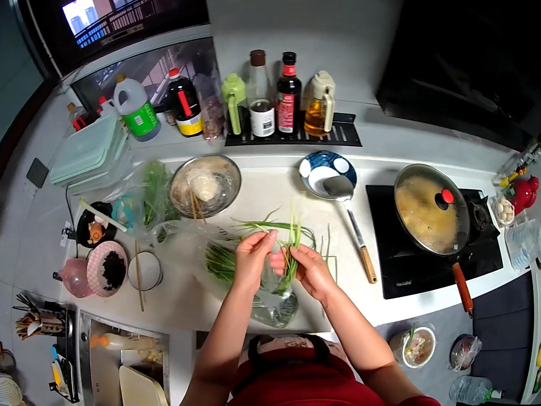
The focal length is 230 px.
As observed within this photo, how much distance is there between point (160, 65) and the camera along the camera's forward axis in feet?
18.973

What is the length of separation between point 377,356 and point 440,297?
49.0 cm

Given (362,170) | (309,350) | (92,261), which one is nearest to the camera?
(309,350)

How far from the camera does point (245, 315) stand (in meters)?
0.365

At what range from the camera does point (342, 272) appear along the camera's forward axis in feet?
2.192

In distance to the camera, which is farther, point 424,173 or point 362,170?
point 362,170

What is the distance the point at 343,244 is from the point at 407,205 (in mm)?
262

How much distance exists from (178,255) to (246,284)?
0.366 m

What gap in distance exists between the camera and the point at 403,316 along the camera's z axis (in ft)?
1.825

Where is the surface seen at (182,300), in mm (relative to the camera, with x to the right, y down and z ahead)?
(-277, 307, 624)

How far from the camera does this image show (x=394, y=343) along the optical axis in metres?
1.059

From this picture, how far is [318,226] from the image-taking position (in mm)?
752

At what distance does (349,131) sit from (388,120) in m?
0.285

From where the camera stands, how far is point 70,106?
589 millimetres

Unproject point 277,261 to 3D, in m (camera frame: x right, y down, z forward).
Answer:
(0.014, 0.112, 0.423)

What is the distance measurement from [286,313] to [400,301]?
1.310 ft

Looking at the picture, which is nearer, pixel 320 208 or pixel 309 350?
pixel 309 350

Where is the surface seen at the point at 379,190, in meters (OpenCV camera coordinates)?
(0.428, -0.051, 0.808)

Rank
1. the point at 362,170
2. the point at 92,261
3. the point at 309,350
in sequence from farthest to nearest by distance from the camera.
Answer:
the point at 362,170 > the point at 92,261 > the point at 309,350

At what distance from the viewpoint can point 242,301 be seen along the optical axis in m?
0.362

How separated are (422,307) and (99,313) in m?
1.142

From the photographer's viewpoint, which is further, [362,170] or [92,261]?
[362,170]

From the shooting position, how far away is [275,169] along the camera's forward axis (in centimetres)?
85.1
